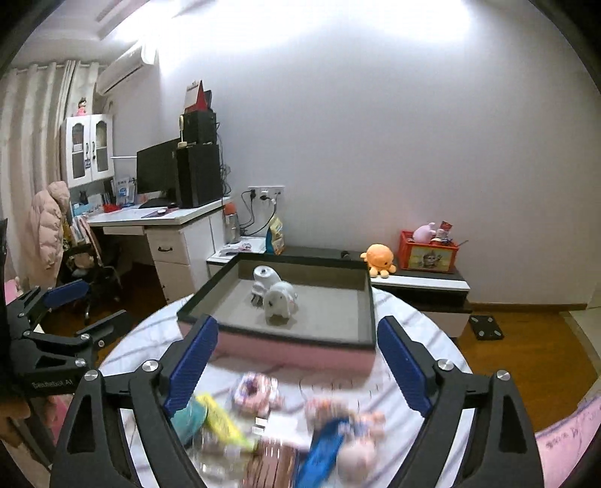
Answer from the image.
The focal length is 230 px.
Prompt: Guess how far point (365,92) is from the lens. In inches, please. Digits only.
Response: 40.9

Prompt: Tell me the distance between the camera and point (335,266). In inches, please. Digits only.
Response: 18.3

Prompt: Point (163,267) — depth? In inches, please. Digits only.
Response: 46.6

Prompt: 100 in — is point (132,179) closer than that to the camera? (yes/no)
Response: Yes.

Prompt: Checking: how far is point (429,160) from my camera right now? In inches, please. Digits only.
Response: 43.3

Prompt: I need to know which of point (278,382) and point (177,239) is farther from the camera.
Response: point (177,239)

